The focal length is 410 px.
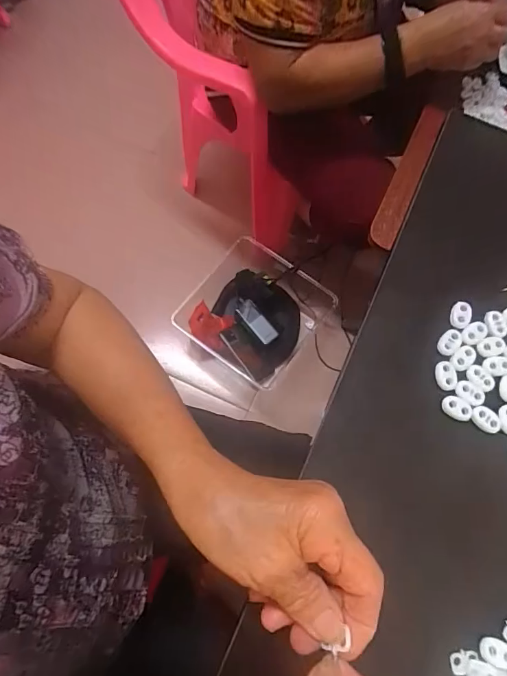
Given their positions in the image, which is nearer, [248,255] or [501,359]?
[501,359]

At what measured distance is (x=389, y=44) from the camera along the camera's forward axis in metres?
0.649

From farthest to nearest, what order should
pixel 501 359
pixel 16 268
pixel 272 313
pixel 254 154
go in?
pixel 272 313
pixel 254 154
pixel 501 359
pixel 16 268

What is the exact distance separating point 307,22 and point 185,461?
2.285 ft

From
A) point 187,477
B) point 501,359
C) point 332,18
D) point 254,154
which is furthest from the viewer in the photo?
point 254,154

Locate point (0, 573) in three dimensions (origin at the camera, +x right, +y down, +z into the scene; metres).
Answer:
(-0.152, 0.142, 0.241)

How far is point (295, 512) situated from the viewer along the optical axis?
0.189 metres

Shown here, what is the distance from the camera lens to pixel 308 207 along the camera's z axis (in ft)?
3.382

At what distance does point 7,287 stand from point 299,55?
61.2cm

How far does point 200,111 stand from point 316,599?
1.028 meters

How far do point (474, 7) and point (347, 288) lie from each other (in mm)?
556

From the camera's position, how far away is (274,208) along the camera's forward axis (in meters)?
1.107

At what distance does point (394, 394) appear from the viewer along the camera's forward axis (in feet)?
2.043

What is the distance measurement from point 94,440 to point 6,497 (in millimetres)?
127

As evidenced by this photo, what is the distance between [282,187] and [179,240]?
619 mm

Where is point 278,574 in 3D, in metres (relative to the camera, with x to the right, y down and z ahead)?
(0.012, 0.109, 0.182)

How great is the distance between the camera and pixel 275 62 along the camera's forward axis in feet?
2.280

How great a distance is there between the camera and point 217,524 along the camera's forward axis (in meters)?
0.193

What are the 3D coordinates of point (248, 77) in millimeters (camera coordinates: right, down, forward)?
(-9, -460, 752)

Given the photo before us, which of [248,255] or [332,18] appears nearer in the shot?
[332,18]

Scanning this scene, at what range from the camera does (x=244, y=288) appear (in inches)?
42.99

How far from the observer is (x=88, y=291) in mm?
327
